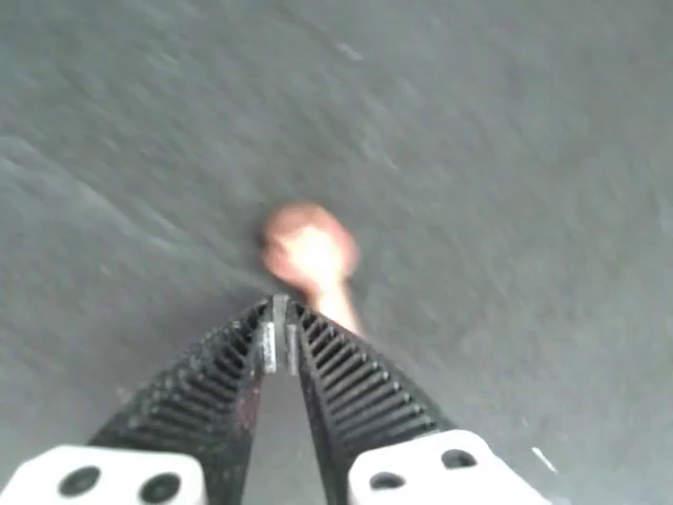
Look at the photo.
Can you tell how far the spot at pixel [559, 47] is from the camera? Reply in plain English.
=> 0.116 m, roughly.
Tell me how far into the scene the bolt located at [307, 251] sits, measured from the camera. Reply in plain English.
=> Close to 0.130 m.
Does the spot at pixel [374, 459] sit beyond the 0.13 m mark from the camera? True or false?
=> False
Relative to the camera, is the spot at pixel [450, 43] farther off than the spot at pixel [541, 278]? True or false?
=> False
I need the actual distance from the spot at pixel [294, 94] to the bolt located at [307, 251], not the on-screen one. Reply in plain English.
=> I get 0.041 m.
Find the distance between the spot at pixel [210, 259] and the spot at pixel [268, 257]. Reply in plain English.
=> My estimate is 0.016 m.
